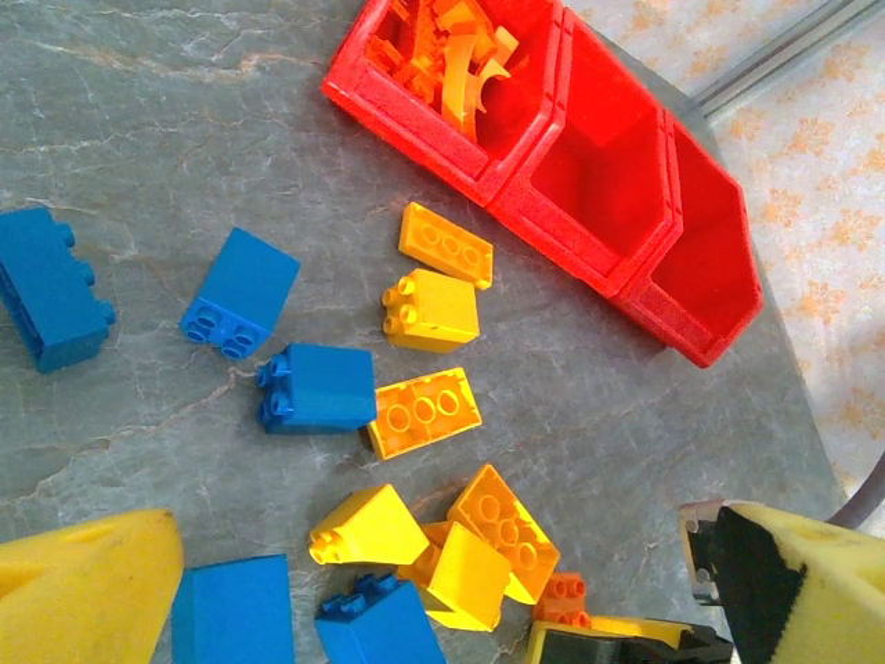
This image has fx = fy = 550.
(1) Which way must the yellow brick near (432,238) move to reach the blue brick near (238,305), left or right?
Solution: Left.
(2) The yellow brick near (432,238) is the goal: which vertical direction on screen gets the yellow lego near (429,408) there?
Solution: Up.
(3) To get to the yellow lego near (429,408), must the blue brick near (238,305) move right or left in the picture?
Solution: Right.
(4) Which way, closer to the camera or farther from it, must the blue brick near (238,305) be carried to arrive at the yellow brick near (432,238)?
Solution: Farther.
(5) Toward the blue brick near (238,305) in the image: is the yellow lego near (429,408) moved up or down?
Solution: Up.
(6) Quick check: is the blue brick near (238,305) too wide for fingers that open to 59 mm? True or false?
Solution: False.
